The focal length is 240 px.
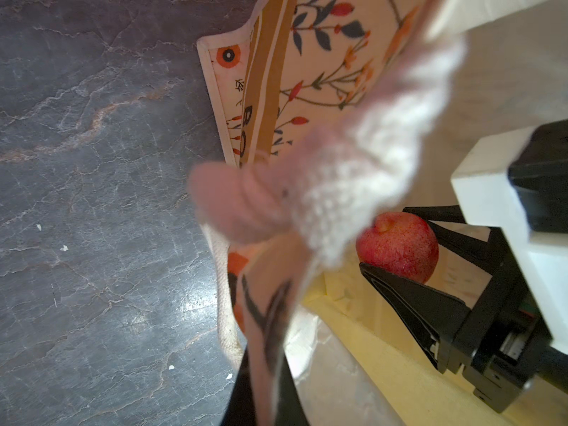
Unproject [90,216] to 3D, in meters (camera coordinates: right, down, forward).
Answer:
(-0.204, 0.003, 0.233)

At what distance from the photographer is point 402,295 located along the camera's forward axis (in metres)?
0.167

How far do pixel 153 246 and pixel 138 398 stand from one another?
7.20 inches

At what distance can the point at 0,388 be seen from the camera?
22.6 cm

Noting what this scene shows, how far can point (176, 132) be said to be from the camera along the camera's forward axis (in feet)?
0.827

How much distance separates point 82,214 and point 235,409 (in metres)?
0.264

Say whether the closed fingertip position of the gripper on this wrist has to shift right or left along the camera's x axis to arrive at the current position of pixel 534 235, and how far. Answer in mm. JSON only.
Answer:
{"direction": "right", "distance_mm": 104}

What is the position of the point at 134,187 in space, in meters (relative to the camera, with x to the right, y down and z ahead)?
(-0.162, -0.026, 0.245)

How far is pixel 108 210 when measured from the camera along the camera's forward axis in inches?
9.39

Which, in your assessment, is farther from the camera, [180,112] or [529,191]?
[180,112]

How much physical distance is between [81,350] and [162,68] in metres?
0.303

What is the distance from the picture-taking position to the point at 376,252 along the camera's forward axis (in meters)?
0.195

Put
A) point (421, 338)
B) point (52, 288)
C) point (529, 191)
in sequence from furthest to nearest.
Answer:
point (52, 288) > point (421, 338) > point (529, 191)

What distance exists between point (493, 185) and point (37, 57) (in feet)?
1.129

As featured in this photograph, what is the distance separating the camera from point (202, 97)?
25.7 centimetres

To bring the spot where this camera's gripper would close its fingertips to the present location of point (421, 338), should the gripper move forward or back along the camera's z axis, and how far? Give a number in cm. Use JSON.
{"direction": "forward", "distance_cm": 7.1}

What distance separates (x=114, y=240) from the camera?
9.65 inches

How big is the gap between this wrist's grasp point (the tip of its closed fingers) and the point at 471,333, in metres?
0.116

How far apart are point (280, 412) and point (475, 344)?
0.124 m

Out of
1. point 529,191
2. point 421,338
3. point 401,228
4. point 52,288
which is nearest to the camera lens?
point 529,191

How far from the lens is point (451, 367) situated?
0.148 m

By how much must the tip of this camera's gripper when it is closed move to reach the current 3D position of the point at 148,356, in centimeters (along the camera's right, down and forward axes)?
(-15.7, 11.4, 18.5)

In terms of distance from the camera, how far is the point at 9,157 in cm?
20.1

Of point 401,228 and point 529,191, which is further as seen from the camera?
point 401,228

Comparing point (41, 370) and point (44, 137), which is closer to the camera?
point (44, 137)

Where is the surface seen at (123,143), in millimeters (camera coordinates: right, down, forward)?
(-168, -67, 235)

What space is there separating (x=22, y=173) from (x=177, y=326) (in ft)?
0.720
